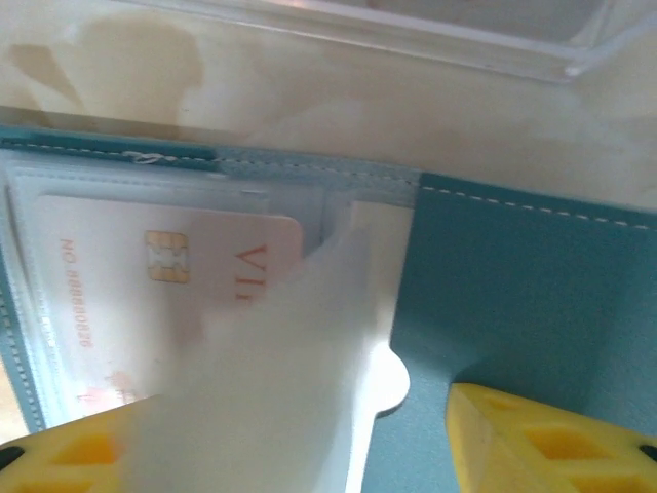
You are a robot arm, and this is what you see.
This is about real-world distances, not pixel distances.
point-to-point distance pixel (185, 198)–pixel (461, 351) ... 6.7 cm.
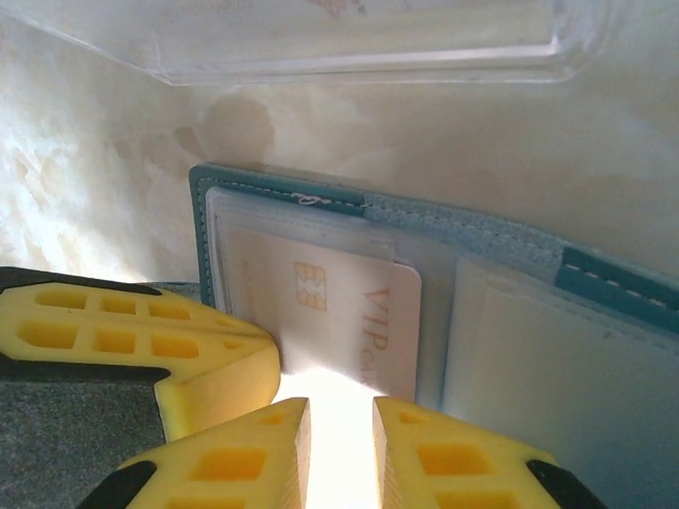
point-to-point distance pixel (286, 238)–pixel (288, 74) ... 3.7 cm.
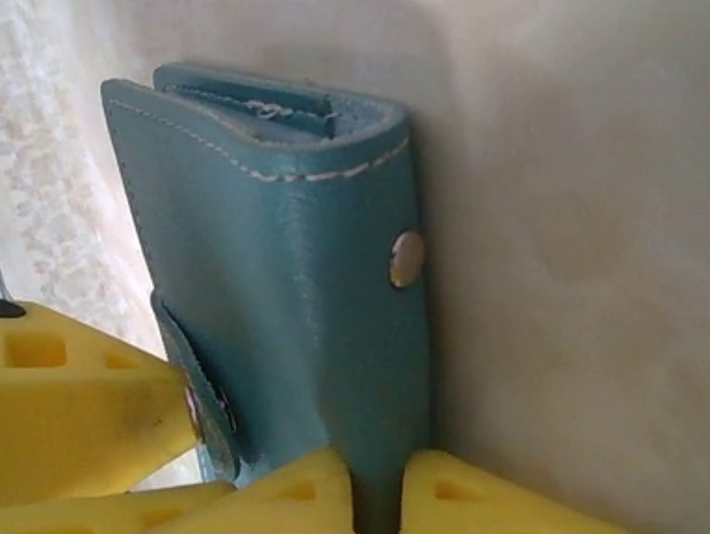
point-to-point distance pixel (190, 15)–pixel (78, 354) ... 6.1 cm.
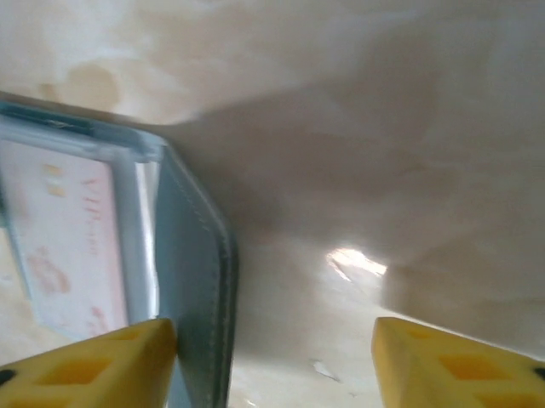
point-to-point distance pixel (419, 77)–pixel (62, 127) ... 12.4 cm.
